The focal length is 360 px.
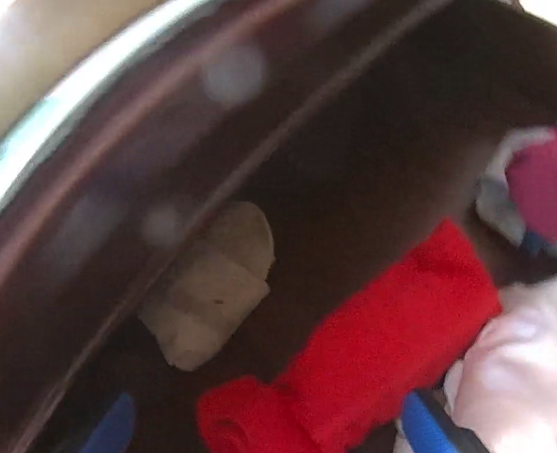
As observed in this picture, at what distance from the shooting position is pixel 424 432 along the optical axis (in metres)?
0.085

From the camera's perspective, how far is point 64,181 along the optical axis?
0.249 ft

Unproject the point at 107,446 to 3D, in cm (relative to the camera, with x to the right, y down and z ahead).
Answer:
(-5.0, 6.1, 8.0)

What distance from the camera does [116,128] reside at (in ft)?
0.265

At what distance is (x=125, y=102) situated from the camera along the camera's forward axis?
0.082 metres

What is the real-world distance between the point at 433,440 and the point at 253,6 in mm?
135

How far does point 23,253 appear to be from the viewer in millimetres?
72

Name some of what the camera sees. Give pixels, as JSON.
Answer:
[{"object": "beige roll", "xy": [214, 287]}, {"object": "bright red roll", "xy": [365, 351]}]

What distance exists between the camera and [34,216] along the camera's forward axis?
0.239 ft

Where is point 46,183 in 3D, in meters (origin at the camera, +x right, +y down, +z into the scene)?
(-0.056, -0.013, 0.074)

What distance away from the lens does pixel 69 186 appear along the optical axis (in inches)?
3.02

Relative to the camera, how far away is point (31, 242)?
73 millimetres
